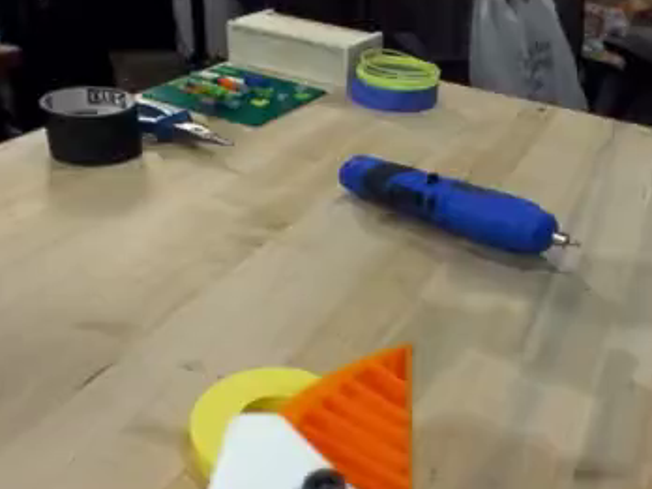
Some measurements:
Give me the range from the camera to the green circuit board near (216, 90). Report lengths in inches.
Its depth is about 32.6 in.

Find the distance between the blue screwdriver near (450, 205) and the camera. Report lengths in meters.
About 0.580 m.

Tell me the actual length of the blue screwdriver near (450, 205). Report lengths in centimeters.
It's 22.5 cm long.

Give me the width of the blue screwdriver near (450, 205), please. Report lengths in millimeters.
That'd be about 46 mm.

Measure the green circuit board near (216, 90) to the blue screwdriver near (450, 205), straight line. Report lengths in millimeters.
Roughly 409 mm.

